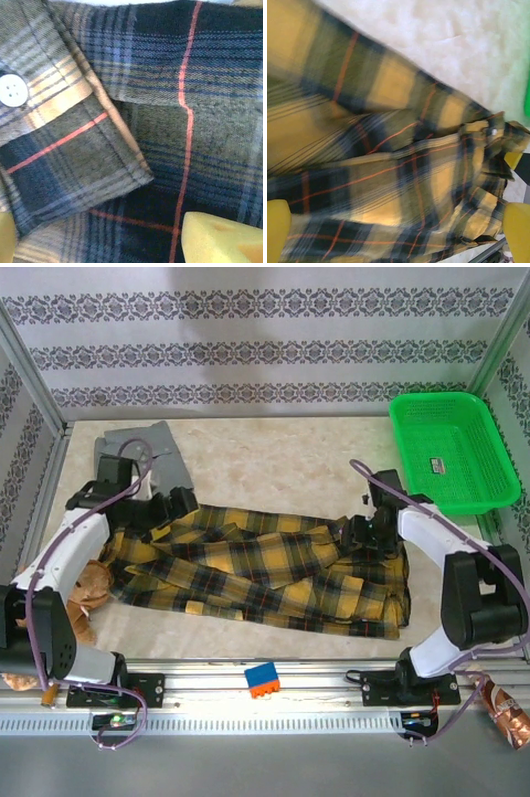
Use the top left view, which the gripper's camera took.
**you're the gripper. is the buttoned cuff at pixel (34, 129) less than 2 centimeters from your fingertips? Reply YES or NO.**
NO.

